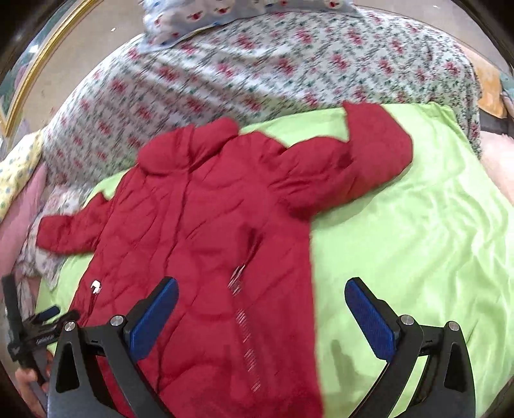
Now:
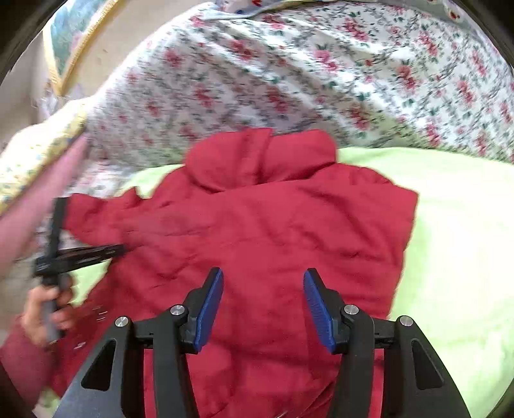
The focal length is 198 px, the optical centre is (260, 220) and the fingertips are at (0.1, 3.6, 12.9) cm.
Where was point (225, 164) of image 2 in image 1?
[167, 153]
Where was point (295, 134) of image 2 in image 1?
[209, 124]
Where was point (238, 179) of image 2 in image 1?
[177, 162]
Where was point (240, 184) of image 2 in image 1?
[179, 165]
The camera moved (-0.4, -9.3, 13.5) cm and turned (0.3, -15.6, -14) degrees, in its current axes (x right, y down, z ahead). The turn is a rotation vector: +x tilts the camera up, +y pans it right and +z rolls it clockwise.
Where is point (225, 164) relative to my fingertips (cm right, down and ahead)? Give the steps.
In image 1: (167, 153)
Lens distortion: too large to triangulate
Estimated depth ≈ 30.8 cm
Right of the camera ≈ -5.7 cm
Down from the camera ≈ -9.0 cm
From the fingertips = (right, down, depth) - fingertips = (-5.7, -9.0, 30.8) - (0.1, 3.6, 12.9) = (-5.8, -12.6, 17.9) cm
Is that point where the fingertips would close? no
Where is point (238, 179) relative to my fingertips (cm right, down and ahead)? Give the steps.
In image 1: (177, 162)
Lens distortion: too large to triangulate
Estimated depth ≈ 29.8 cm
Right of the camera = (x - centre x) · depth / focal length = (238 - 260) · 29.8 / 198 = -3.3 cm
Down from the camera = (y - centre y) · depth / focal length = (179 - 220) · 29.8 / 198 = -6.2 cm
From the fingertips = (right, down, depth) - fingertips = (-3.3, -6.2, 29.8) - (0.1, 3.6, 12.9) = (-3.4, -9.8, 16.9) cm
Is that point where the fingertips would close? no
